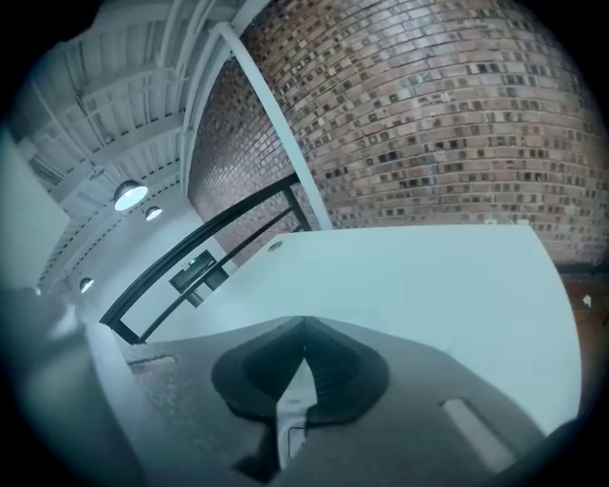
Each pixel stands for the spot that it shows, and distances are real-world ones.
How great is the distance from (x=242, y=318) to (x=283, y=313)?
0.371 ft

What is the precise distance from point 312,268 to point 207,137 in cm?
242.2

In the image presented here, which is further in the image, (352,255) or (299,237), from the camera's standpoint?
(299,237)

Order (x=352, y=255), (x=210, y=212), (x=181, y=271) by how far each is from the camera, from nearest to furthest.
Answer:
(x=352, y=255), (x=210, y=212), (x=181, y=271)

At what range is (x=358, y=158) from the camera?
0.818 meters

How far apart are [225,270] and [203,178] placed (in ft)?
13.498

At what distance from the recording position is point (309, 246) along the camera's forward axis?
43.9cm

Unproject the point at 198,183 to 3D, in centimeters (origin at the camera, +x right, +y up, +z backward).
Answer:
(-252.3, 143.0, -277.2)

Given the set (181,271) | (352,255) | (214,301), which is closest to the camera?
(352,255)

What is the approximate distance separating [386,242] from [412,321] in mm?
189

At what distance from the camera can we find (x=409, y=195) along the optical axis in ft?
2.514

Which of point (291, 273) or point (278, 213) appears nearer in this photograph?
point (291, 273)

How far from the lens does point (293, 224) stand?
1662mm

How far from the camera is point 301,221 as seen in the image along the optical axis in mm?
1216

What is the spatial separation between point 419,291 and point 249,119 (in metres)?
1.650

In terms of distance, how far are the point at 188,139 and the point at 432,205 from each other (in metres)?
3.386

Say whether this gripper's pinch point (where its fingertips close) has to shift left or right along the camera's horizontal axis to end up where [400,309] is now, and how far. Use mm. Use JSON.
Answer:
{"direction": "right", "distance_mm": 143}

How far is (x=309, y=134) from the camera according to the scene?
2.905 ft

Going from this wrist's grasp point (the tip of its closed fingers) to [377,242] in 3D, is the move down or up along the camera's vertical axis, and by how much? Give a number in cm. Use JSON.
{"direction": "up", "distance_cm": 5.8}

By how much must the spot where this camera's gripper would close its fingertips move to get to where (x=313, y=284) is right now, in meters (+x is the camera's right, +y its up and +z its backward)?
(0.023, -0.034, -0.193)

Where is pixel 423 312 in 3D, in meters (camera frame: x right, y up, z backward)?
(0.162, -0.094, -0.154)

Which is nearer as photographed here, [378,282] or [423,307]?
[423,307]

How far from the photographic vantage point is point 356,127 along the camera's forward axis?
69.9 cm

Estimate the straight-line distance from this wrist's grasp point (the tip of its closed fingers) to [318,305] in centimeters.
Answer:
16.0

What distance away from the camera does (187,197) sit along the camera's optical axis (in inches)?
171.06

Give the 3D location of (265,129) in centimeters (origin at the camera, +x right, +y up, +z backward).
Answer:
(-35.9, 100.1, -104.3)

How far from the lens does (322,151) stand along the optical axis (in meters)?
0.925
